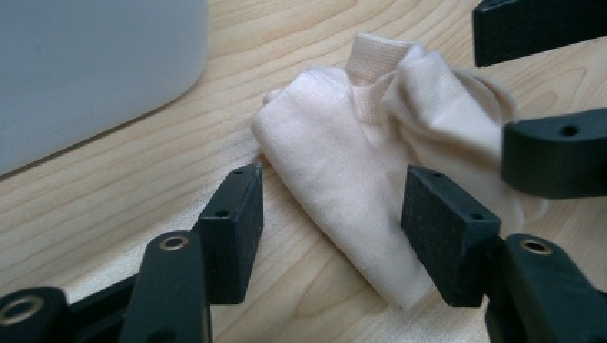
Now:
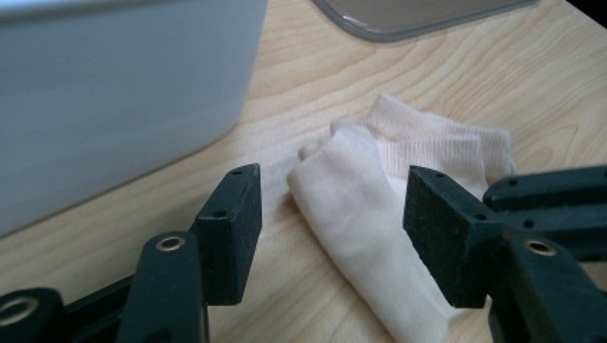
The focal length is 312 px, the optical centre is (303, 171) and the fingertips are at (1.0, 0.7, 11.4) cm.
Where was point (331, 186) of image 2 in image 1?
[299, 130]
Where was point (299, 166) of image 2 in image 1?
[262, 111]
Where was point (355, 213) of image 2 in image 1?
[328, 159]
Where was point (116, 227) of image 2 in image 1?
[69, 190]
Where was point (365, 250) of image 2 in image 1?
[341, 197]
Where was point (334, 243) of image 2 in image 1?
[305, 192]
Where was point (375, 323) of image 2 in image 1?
[355, 275]
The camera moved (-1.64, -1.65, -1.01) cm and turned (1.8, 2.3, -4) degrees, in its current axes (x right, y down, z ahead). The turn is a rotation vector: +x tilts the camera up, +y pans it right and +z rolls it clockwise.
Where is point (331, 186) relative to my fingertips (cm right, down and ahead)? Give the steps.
Same point in image 1: (299, 130)
Lens distortion: small
Corrected for the turn = (299, 130) rotated by (-1.8, -2.3, 4) degrees = (289, 139)
Disparity in y = 139 − 186 = -47 px
Pixels from centre = 139 − 171 = -32 px
Depth = (focal length × move down − pixels from centre × move ahead) / disparity = (312 × (-1.65) − (-32) × (-1.01)) / (-47) = (-514.8 − 32.32) / (-47) = -547.12 / (-47) = 11.6 cm
Right of the camera = (x − centre x) × depth / focal length = (331 − 303) × 11.6 / 312 = 1.0 cm
Down from the camera = (y − centre y) × depth / focal length = (186 − 171) × 11.6 / 312 = 0.6 cm
Offset = (right, down, depth) − fingertips = (1.0, 0.6, 11.6) − (1.0, 0.7, 11.4) = (0.0, -0.1, 0.2) cm
Between the fingers? yes
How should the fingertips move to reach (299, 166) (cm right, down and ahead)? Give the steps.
Same point in image 1: (262, 111)
Lens distortion: small
Corrected for the turn = (262, 111) rotated by (-1.8, -2.3, 4) degrees = (253, 118)
Disparity in y = 118 − 166 = -48 px
Pixels from centre = 118 − 171 = -53 px
Depth = (focal length × move down − pixels from centre × move ahead) / disparity = (312 × (-1.65) − (-53) × (-1.01)) / (-48) = (-514.8 − 53.53) / (-48) = -568.33 / (-48) = 11.8 cm
Right of the camera = (x − centre x) × depth / focal length = (299 − 303) × 11.8 / 312 = -0.2 cm
Down from the camera = (y − centre y) × depth / focal length = (166 − 171) × 11.8 / 312 = -0.2 cm
Offset = (right, down, depth) − fingertips = (-0.2, -0.2, 11.8) − (1.0, 0.7, 11.4) = (-1.2, -0.9, 0.4) cm
Between the fingers? maybe
